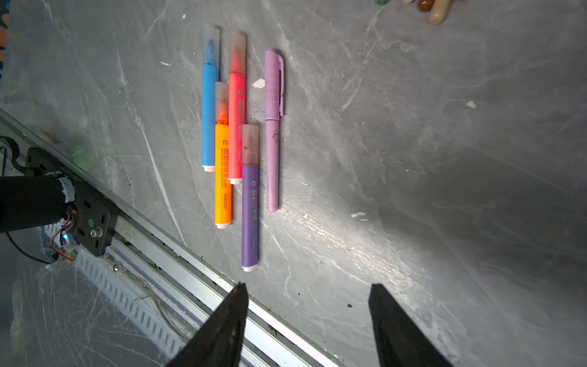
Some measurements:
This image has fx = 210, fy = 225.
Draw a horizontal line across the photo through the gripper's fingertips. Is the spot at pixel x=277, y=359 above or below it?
below

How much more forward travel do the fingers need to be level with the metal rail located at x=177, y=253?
12.4 cm

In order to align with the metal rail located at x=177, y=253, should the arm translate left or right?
left

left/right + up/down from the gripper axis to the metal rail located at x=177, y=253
left 15.4 cm and down 10.3 cm

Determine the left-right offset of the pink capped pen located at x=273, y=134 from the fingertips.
left 2.7 cm

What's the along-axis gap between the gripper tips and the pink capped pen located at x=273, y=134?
12.1 cm

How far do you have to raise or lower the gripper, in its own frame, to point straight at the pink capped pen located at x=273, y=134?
up 3.6 cm

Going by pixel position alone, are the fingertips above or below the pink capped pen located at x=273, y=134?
below

